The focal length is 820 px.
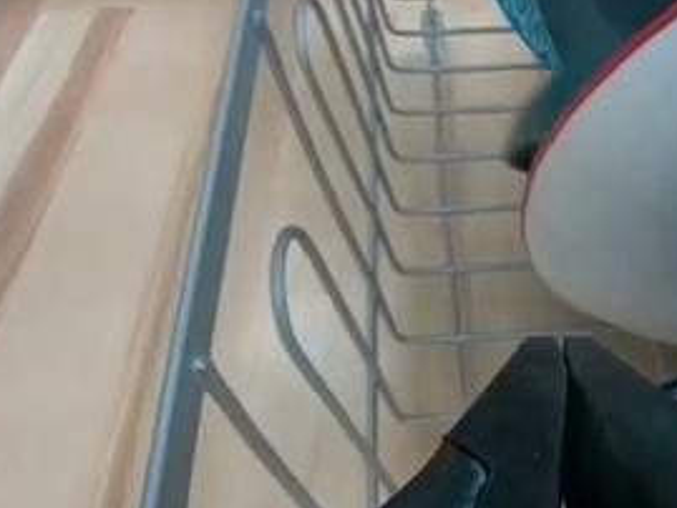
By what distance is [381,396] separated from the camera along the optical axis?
0.727 ft

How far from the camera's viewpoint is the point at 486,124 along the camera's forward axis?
27.9 cm

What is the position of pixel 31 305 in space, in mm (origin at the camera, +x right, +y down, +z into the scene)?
(-86, 15, 260)

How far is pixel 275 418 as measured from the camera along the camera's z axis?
0.225 metres

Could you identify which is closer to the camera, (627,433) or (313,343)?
(627,433)

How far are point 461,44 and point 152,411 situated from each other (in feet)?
0.560

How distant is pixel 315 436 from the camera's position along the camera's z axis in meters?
0.220

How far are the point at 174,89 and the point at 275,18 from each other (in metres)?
0.050

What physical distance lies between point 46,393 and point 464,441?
189 millimetres

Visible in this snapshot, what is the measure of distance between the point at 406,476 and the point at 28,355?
112mm

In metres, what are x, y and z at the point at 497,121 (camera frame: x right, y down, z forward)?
(0.055, -0.046, 0.279)

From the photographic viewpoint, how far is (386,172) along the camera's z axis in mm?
271

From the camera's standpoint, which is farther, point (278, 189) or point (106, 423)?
point (278, 189)

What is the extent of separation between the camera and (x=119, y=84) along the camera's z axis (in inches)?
12.42

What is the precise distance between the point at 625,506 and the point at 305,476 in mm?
152

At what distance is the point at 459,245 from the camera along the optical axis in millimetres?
249

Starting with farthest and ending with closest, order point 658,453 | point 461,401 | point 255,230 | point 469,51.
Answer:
point 469,51, point 255,230, point 461,401, point 658,453

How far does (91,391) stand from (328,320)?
65 mm

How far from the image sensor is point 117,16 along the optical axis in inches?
13.39

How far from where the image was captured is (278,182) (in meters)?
0.275

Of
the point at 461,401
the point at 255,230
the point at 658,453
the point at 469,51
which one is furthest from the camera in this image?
the point at 469,51

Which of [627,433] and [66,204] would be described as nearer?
[627,433]

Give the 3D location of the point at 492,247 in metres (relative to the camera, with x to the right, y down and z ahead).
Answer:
(0.047, -0.002, 0.246)
